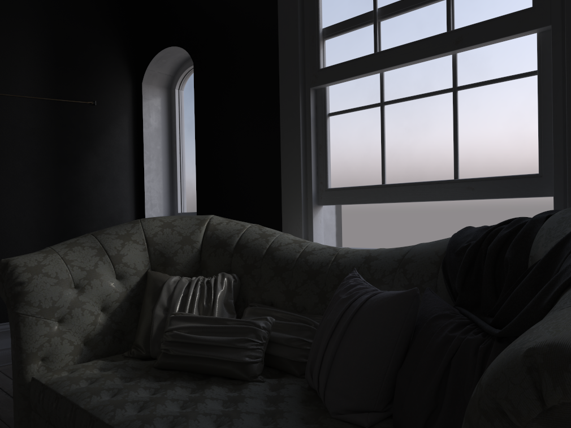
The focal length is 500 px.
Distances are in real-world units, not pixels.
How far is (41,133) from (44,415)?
2747mm

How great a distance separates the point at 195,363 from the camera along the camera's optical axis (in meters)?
2.09

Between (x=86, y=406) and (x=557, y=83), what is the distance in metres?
2.28

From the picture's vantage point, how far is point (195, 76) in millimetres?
4108

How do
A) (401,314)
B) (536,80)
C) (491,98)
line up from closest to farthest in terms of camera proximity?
(401,314) < (536,80) < (491,98)

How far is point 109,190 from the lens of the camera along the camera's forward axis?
15.0ft

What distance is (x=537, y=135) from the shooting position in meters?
2.24

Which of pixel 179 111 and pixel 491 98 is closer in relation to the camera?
pixel 491 98

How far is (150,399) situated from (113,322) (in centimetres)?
83

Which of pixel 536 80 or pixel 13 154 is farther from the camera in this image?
pixel 13 154

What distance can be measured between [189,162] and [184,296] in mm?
2495

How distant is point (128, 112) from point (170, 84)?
505 mm

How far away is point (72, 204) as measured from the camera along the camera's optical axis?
14.2 ft

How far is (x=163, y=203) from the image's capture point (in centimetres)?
484

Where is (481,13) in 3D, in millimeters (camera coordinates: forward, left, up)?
(2358, -915, 935)

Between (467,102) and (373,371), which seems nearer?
(373,371)

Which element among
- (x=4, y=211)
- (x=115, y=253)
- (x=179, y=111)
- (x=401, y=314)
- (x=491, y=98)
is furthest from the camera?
(x=179, y=111)

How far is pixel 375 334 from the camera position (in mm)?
1607

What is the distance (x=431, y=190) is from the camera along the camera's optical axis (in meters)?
2.57

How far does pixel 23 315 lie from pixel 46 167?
2199 mm

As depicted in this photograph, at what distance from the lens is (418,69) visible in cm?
265

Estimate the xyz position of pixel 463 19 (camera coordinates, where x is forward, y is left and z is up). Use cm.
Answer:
(242, -85, 93)

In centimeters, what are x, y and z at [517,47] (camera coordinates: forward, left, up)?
(230, -106, 76)
